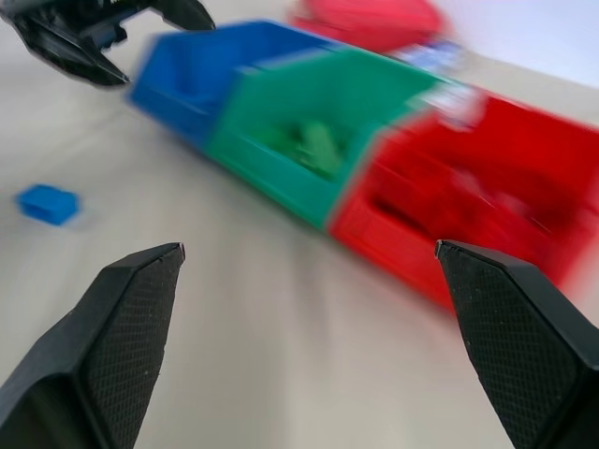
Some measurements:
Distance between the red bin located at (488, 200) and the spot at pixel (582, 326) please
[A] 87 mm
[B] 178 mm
[B] 178 mm
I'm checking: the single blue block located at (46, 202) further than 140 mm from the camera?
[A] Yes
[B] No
[A] Yes
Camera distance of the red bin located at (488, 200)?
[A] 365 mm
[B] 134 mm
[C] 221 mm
[C] 221 mm
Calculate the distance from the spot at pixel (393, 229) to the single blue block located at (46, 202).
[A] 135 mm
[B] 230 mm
[B] 230 mm
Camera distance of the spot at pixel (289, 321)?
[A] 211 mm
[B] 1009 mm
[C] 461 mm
[A] 211 mm
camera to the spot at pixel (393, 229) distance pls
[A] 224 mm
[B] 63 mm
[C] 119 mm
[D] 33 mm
[A] 224 mm
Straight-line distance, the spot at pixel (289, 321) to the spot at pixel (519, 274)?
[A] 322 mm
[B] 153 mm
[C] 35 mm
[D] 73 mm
[B] 153 mm
